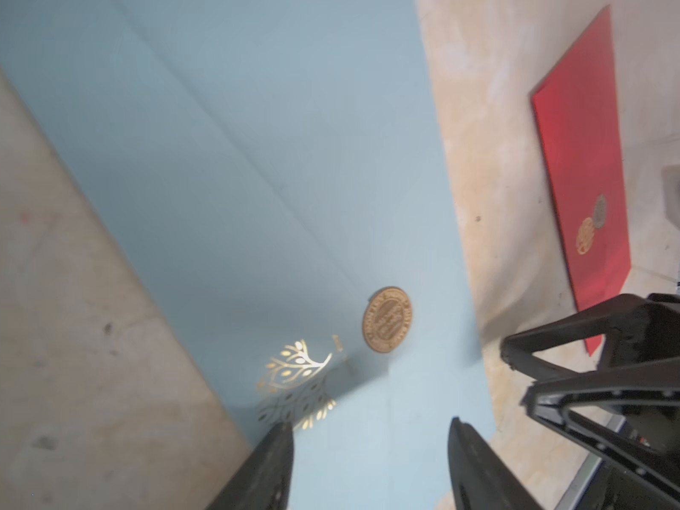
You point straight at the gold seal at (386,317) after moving one centimetre right and two centimetres up.
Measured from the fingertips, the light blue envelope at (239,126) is nine centimetres away.
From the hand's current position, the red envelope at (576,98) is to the right.
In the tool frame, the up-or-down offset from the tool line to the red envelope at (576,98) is ten centimetres up.
